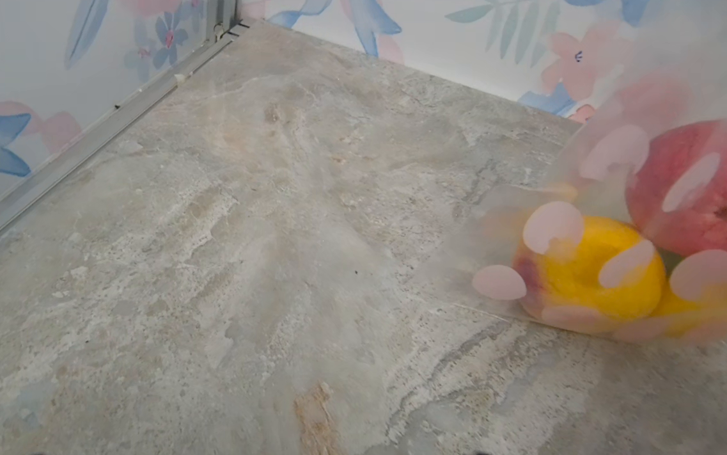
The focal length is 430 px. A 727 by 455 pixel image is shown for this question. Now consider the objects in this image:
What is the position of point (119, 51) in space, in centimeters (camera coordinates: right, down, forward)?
(-22.5, -15.3, 35.7)

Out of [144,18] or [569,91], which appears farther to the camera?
[569,91]

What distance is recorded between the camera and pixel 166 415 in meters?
0.174

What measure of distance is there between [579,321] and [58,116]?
38.3 cm

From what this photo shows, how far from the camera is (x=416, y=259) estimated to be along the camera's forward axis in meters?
0.285

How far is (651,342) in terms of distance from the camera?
29.4 cm

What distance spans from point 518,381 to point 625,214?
0.090 meters

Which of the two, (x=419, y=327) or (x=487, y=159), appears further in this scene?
(x=487, y=159)

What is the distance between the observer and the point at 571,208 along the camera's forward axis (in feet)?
0.720

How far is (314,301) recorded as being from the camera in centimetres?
23.9

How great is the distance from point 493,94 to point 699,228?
0.328 meters

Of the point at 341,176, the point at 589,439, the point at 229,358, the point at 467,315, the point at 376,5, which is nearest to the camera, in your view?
the point at 229,358

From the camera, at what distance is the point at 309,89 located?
39.9cm

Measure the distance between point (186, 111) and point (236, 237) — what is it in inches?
5.34

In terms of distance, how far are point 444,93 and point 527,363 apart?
0.282 meters

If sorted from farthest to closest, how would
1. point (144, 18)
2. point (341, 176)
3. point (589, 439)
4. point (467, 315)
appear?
1. point (144, 18)
2. point (341, 176)
3. point (467, 315)
4. point (589, 439)

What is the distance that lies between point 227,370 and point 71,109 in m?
0.270

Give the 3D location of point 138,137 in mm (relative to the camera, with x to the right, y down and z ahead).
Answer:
(-167, -63, 289)

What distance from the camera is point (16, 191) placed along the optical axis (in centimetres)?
28.3

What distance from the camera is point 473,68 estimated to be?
0.514 m

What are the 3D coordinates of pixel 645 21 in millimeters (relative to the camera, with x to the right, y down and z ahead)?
(251, -180, 474)

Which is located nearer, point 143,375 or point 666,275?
point 143,375

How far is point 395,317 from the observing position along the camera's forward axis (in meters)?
0.249
